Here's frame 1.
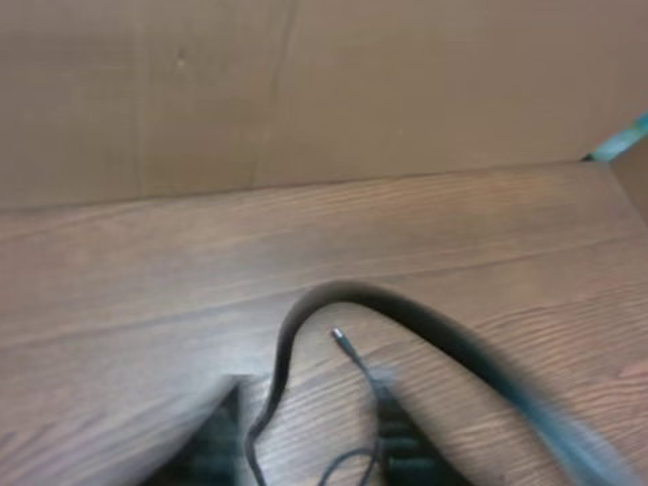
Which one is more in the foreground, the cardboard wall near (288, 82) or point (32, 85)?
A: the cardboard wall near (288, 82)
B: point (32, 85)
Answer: B
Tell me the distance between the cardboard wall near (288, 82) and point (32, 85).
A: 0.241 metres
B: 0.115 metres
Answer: A
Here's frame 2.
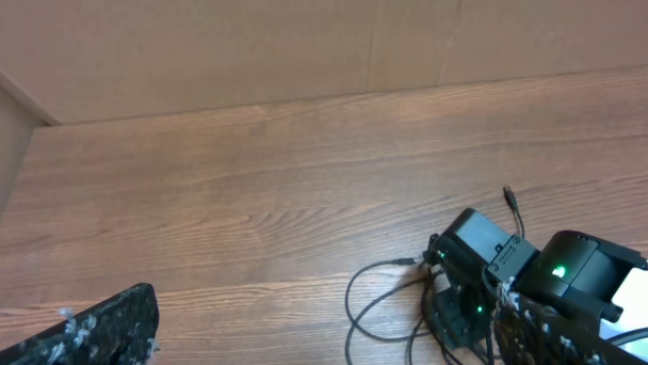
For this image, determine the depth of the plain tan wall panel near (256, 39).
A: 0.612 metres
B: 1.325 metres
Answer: A
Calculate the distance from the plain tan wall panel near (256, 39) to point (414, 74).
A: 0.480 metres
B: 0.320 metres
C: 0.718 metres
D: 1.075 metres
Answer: B
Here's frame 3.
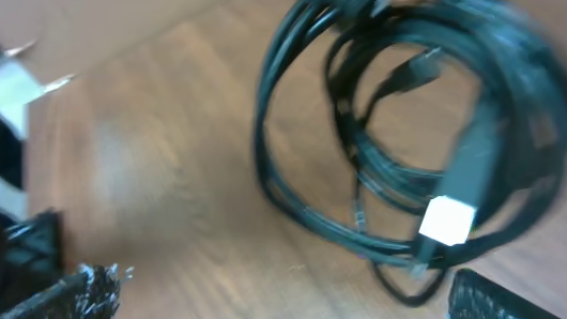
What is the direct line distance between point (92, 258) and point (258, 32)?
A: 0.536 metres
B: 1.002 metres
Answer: A
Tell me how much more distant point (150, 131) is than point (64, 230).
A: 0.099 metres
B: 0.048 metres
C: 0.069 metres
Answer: A
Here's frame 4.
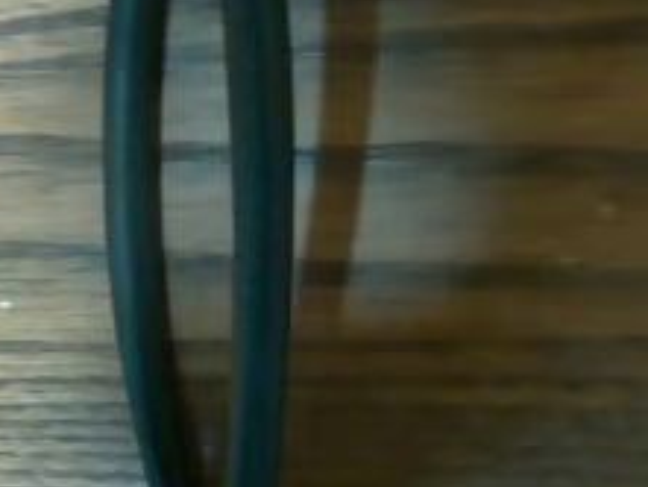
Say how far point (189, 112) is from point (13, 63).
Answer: 0.016 metres
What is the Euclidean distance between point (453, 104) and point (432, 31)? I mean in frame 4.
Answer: 0.006 metres
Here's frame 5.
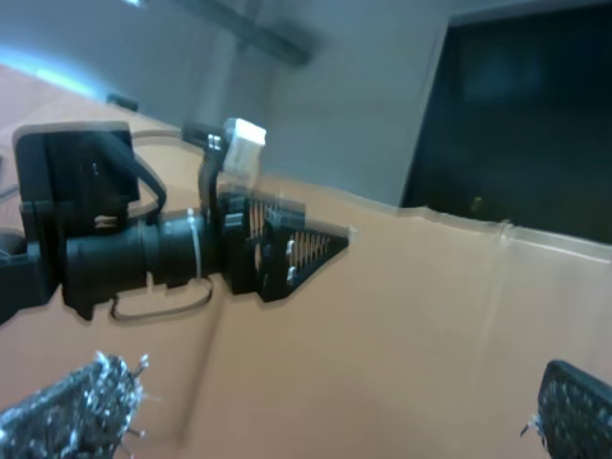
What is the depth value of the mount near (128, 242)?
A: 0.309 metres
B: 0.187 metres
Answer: A
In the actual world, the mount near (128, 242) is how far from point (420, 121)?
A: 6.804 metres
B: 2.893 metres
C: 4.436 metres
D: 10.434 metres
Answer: B
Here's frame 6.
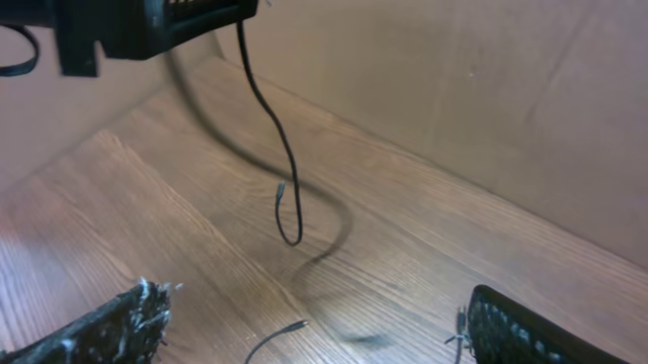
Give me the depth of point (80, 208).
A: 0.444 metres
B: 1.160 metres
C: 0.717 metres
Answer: C
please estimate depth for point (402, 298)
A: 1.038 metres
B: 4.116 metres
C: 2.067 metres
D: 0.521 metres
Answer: D
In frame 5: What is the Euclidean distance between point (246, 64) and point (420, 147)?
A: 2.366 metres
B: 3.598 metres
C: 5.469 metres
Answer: A
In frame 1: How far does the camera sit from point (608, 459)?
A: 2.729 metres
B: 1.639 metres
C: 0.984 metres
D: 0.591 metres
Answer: D
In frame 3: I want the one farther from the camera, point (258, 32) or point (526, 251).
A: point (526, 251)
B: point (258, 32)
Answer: B
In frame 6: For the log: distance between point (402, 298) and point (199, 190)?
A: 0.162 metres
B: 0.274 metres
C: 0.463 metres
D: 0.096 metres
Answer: C
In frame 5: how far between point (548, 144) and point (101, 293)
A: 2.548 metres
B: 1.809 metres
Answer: A
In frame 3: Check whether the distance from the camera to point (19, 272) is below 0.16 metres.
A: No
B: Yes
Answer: A
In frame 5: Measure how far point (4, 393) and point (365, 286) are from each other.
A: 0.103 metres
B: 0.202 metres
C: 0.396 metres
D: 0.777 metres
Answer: D
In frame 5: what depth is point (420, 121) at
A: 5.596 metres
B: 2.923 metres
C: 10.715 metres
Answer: B
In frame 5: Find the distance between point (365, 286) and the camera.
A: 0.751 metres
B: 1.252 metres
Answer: A
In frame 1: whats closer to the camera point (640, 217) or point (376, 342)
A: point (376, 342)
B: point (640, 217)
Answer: A
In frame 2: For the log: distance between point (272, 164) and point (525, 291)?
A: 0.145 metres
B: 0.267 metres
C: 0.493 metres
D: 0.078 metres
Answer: C
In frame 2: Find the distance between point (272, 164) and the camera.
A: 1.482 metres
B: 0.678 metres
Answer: B
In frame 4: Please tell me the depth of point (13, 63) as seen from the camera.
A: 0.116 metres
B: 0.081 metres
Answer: B
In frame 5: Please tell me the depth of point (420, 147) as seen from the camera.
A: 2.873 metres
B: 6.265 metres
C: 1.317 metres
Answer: A
